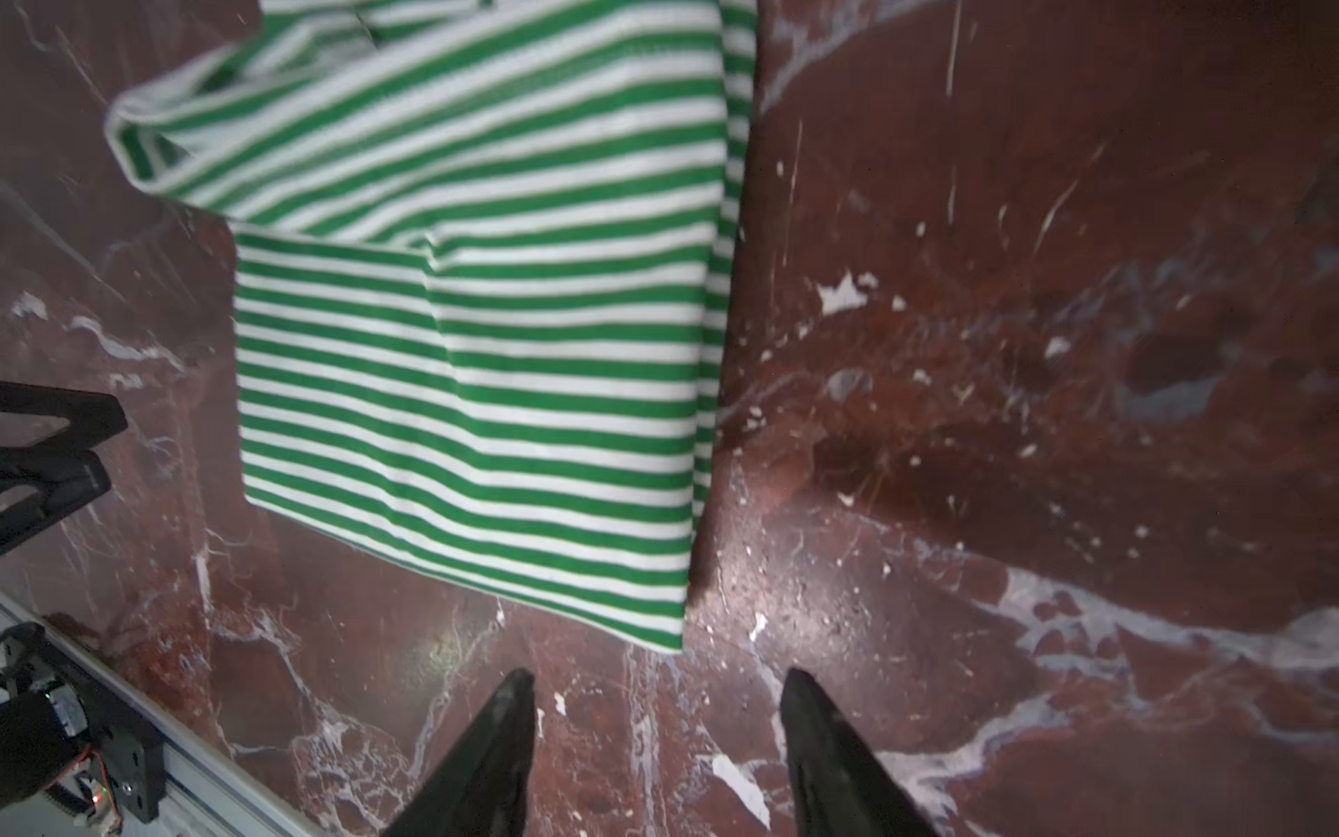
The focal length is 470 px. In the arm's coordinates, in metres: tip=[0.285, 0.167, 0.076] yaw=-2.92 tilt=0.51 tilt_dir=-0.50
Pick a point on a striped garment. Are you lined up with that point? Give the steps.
Striped garment: at (471, 172)
Where the gripper would land: (725, 557)
Offset right in the image ~ -0.073 m
Offset up in the image ~ 0.112 m
Image right, in the arm's axes = (cos(yaw), sin(yaw)) = (cos(-2.92), sin(-2.92)) = (-0.976, -0.220)
Image up, in the arm's axes = (-sin(yaw), cos(yaw)) = (0.220, -0.976)
Move = offset right * image right + offset up * image up = -0.073 * (-0.976, -0.220) + 0.112 * (0.220, -0.976) = (0.096, -0.093) m
Goal = tip + move = (0.285, 0.167) + (0.096, -0.093) = (0.381, 0.074) m
Length of the move = sqrt(0.096**2 + (-0.093)**2) = 0.134 m
Lined up (within 0.02 m)? 0.134 >= 0.02, so no
